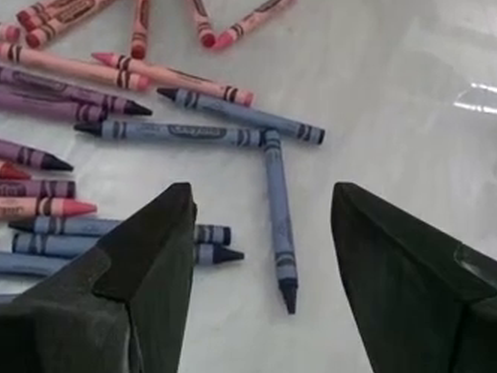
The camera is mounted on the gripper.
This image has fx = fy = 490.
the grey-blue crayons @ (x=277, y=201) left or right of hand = right
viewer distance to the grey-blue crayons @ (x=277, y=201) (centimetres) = 22.1
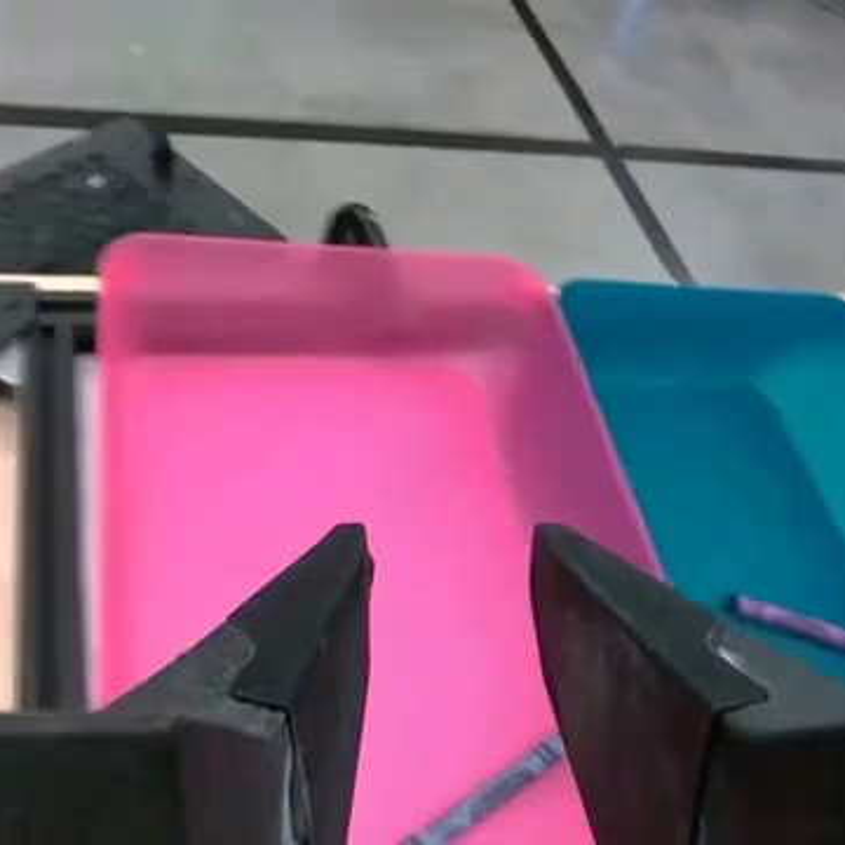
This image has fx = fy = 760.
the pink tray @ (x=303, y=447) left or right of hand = left
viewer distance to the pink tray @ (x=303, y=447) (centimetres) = 33.1
